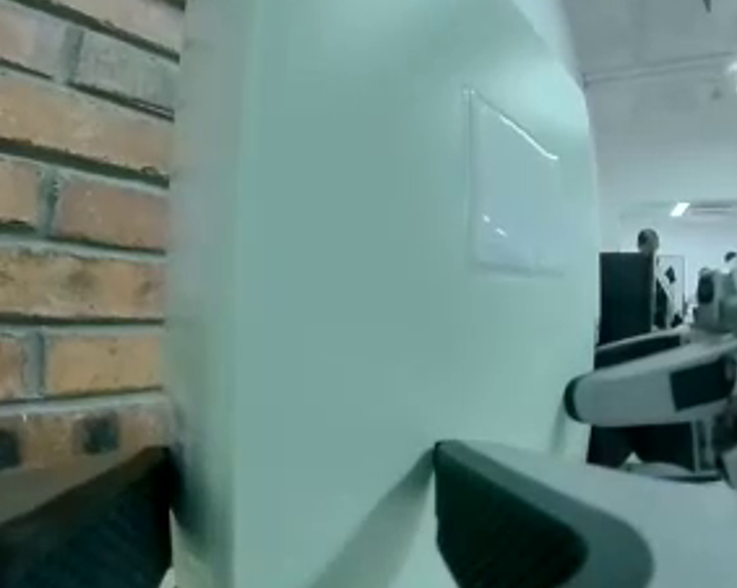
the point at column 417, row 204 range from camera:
8.8 centimeters.
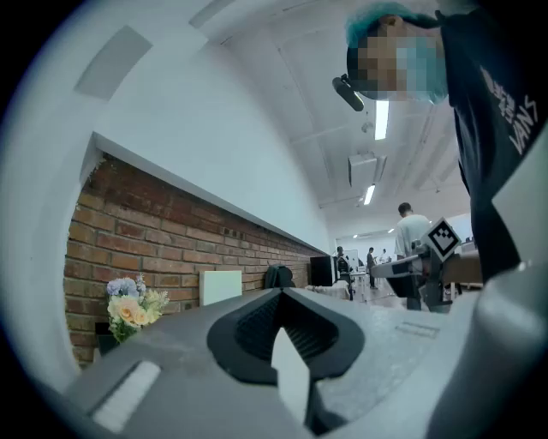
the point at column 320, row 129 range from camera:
183.4 centimeters.
